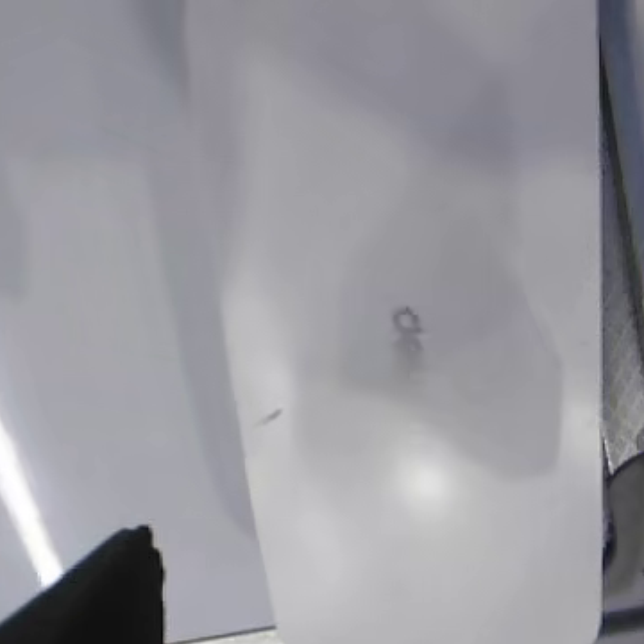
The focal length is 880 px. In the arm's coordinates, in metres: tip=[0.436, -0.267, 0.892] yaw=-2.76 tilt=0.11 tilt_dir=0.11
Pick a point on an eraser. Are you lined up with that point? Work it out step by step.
Eraser: at (406, 322)
Spot straight below the gripper: (416, 479)
Offset right in the picture ≈ -0.002 m
Offset up in the picture ≈ 0.028 m
Picture right, in the arm's axes = (cos(yaw), sin(yaw)) = (cos(-2.76), sin(-2.76)) = (-0.928, -0.372)
Picture up, in the arm's axes = (-sin(yaw), cos(yaw)) = (0.372, -0.928)
Move = offset right · picture right + offset up · picture up = -0.002 · (-0.928, -0.372) + 0.028 · (0.372, -0.928) = (0.012, -0.025) m
New position = tip + move = (0.436, -0.267) + (0.012, -0.025) = (0.448, -0.292) m
Length of the move = √(0.012² + (-0.025)²) = 0.028 m
Lined up (within 0.02 m)? 0.028 ≥ 0.02, so no
